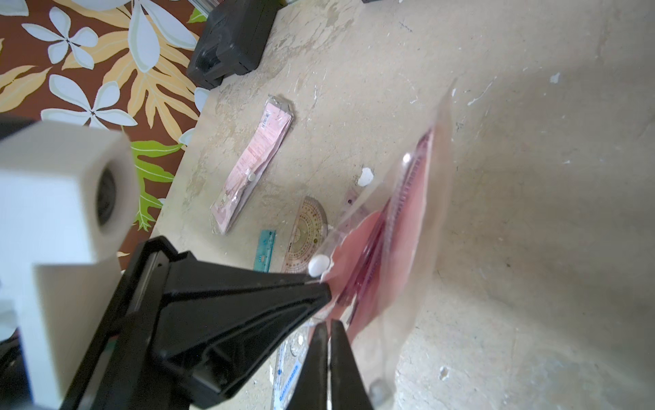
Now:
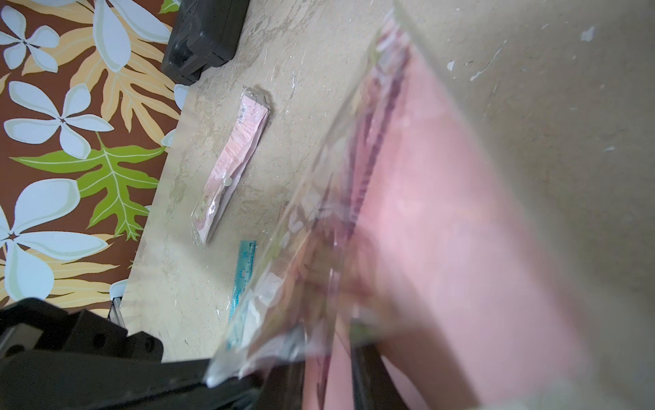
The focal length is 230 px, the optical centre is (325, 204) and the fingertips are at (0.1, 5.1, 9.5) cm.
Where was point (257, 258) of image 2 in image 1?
[276, 244]
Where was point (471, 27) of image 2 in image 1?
[470, 64]
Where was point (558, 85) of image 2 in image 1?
[533, 113]
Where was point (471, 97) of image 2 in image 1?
[468, 118]
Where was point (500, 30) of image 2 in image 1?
[492, 68]
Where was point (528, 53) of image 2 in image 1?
[512, 87]
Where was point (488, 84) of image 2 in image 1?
[481, 109]
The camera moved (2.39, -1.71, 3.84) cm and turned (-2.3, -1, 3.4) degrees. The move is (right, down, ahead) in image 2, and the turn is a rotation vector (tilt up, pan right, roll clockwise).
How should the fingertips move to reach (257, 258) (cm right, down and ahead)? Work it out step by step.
Match in image 1: (276, 244)
Lens distortion: small
With the camera's turn undone = (276, 244) rotated by (2.3, 1, -3.4) degrees = (283, 237)
Parallax in x = 283 − 257 = 26 px
Pixels from centre = 283 − 325 = -42 px
Depth = (focal length × move right − pixels from centre × move ahead) ÷ parallax = (230 × 2.39 − (-42) × 3.84) ÷ 26 = (549.7 − (-161.28)) ÷ 26 = 710.98 ÷ 26 = 27.3 cm
Right of the camera ≈ -8.1 cm
Down from the camera ≈ 5.9 cm
Offset = (right, down, depth) − fingertips = (-8.1, 5.9, 27.3) − (0.1, 5.1, 9.5) = (-8.2, 0.8, 17.8) cm
Between the fingers? no
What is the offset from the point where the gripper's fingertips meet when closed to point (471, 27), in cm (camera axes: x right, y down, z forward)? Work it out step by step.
Match in image 1: (470, 64)
Lens distortion: small
With the camera's turn undone = (470, 64) rotated by (2.3, 1, -3.4) degrees = (470, 40)
Parallax in y = 40 − 27 = 13 px
Pixels from centre = 40 − 204 = -164 px
Depth = (focal length × move down − pixels from centre × move ahead) ÷ parallax = (230 × (-1.71) − (-164) × 3.84) ÷ 13 = (-393.3 − (-629.76)) ÷ 13 = 236.46 ÷ 13 = 18.2 cm
Right of the camera ≈ 11.6 cm
Down from the camera ≈ -13.0 cm
Offset = (right, down, depth) − fingertips = (11.6, -13.0, 18.2) − (0.1, 5.1, 9.5) = (11.5, -18.1, 8.7) cm
Between the fingers? no
